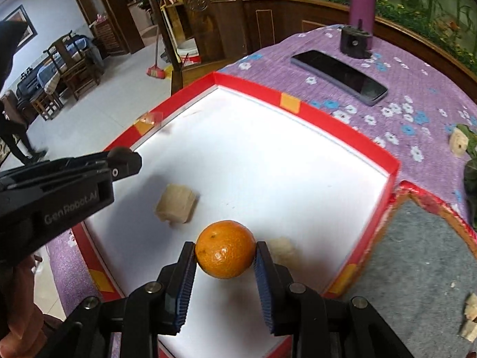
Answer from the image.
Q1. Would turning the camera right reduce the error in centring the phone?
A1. yes

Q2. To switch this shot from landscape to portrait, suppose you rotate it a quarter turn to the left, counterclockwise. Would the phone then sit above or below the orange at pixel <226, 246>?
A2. above

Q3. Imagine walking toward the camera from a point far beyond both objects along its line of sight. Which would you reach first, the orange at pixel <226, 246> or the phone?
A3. the phone

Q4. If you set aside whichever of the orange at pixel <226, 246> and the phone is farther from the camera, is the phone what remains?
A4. no

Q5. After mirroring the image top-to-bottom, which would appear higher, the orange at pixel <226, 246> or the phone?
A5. the orange

